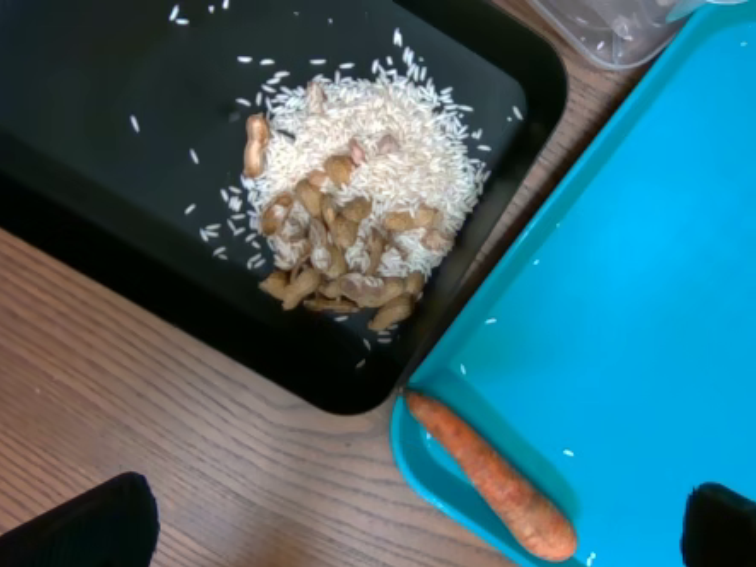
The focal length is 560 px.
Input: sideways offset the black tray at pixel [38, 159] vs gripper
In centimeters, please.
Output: Left by 19.0 cm.
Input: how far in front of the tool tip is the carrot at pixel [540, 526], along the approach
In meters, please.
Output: 0.131 m.
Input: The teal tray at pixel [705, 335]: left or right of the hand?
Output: Right.
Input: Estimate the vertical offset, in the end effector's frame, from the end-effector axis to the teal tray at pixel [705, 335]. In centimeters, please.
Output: Down by 6.5 cm.
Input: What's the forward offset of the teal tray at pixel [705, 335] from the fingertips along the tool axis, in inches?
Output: 7.0 in.
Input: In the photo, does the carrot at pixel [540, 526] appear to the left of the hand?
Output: No.
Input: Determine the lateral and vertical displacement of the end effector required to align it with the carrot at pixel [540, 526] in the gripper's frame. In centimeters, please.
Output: Right by 6.0 cm, then down by 14.9 cm.
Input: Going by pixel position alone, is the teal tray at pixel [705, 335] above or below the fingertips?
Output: Above.
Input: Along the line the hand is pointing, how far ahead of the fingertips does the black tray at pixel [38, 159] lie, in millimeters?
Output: 206 mm.
